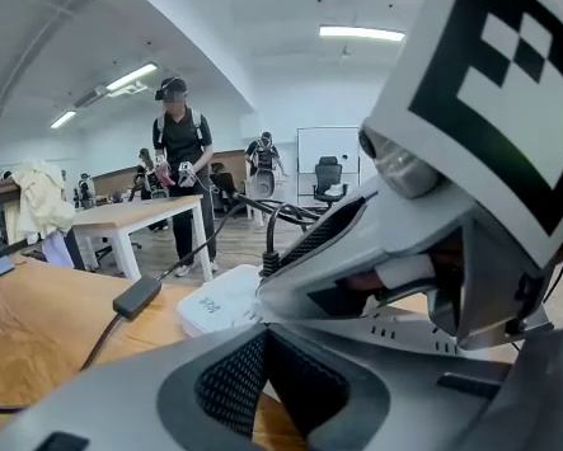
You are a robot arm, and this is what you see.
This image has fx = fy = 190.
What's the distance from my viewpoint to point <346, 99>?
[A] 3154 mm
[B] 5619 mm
A

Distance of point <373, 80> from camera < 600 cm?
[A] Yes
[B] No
A

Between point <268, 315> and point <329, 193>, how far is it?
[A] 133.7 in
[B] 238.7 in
A

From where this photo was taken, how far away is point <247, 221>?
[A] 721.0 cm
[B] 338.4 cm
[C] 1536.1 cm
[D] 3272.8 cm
B

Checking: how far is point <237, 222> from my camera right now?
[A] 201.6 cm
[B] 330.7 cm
B

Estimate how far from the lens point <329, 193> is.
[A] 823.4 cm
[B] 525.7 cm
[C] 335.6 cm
C

